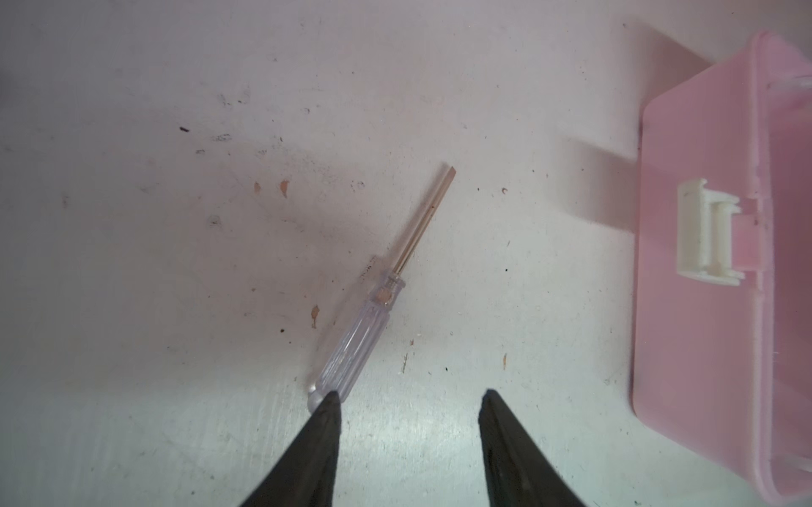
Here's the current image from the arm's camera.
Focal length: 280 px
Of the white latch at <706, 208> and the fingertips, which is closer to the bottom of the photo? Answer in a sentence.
The fingertips are nearer the bottom of the photo than the white latch at <706, 208>.
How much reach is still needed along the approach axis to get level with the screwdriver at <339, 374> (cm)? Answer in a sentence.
The fingertips would draw level with the screwdriver at <339, 374> after a forward move of 4.6 centimetres.
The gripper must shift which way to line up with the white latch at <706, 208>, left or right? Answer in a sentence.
To grasp the white latch at <706, 208>, the jaws have to slide right.
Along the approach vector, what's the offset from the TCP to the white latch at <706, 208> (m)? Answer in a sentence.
Counting only the direction the gripper points, the white latch at <706, 208> is ahead of the jaw tips by 0.082 metres.
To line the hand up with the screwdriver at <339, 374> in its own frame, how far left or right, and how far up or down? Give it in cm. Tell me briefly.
Shift 3.5 centimetres to the left and 3.5 centimetres down.
